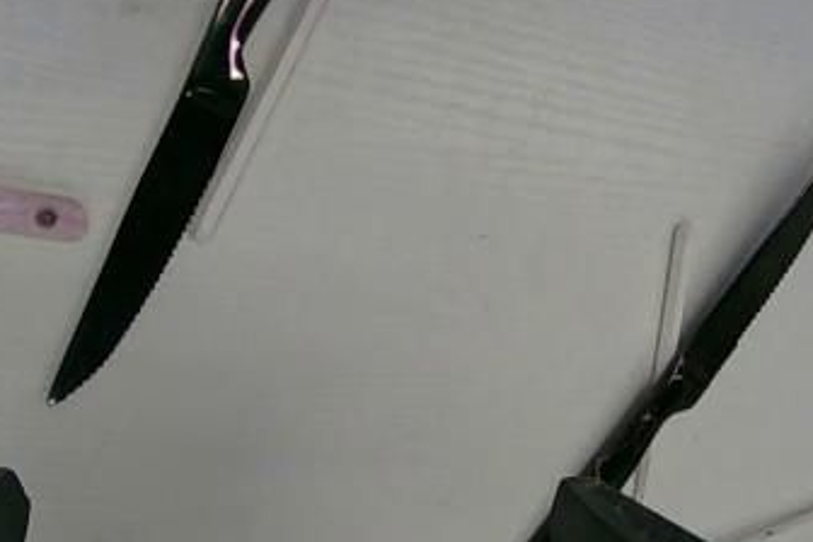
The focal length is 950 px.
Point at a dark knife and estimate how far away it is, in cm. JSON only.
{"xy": [202, 122], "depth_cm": 28.6}
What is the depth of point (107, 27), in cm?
27.2
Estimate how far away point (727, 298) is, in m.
0.356
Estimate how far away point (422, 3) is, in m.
0.298
